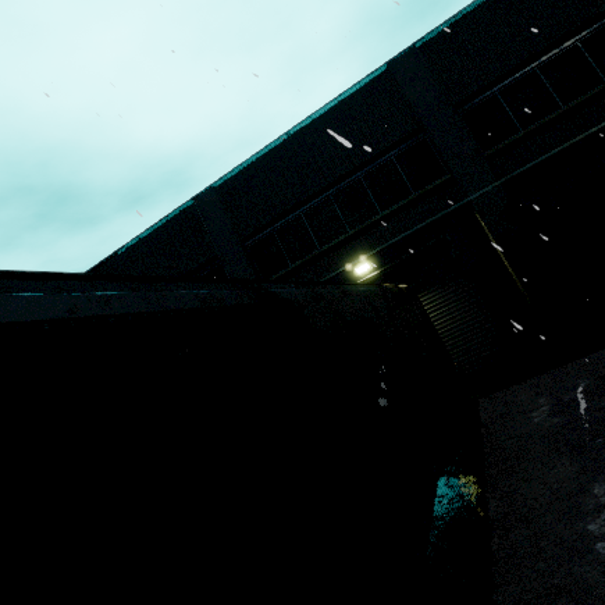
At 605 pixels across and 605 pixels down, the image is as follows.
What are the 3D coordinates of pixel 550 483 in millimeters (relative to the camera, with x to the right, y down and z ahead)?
(3454, 2492, 6553)

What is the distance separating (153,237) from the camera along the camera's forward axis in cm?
1693

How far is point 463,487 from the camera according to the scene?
25.5 feet

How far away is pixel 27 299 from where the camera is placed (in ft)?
5.28

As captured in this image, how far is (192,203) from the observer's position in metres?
16.3

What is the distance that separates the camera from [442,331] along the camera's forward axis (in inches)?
539

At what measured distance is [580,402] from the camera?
29.4 feet

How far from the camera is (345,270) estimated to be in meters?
14.4

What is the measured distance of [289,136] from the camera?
14849 mm

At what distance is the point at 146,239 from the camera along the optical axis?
17.0 meters

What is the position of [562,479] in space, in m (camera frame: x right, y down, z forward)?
(3.60, 2.41, 6.50)
